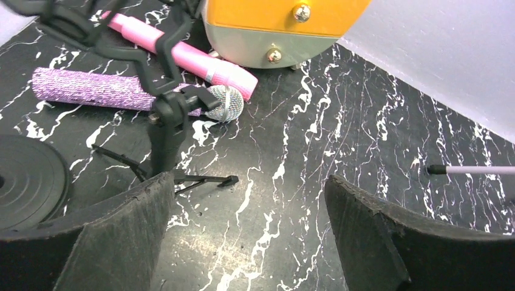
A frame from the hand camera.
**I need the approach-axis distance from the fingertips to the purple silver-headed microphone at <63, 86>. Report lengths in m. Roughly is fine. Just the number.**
0.15

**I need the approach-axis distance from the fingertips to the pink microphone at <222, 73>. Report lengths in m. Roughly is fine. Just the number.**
0.23

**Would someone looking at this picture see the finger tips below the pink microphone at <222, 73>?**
yes

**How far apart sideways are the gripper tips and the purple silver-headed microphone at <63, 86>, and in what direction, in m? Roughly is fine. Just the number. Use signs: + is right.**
-0.21

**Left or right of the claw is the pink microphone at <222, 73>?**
left

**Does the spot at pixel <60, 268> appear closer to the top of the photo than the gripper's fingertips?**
no

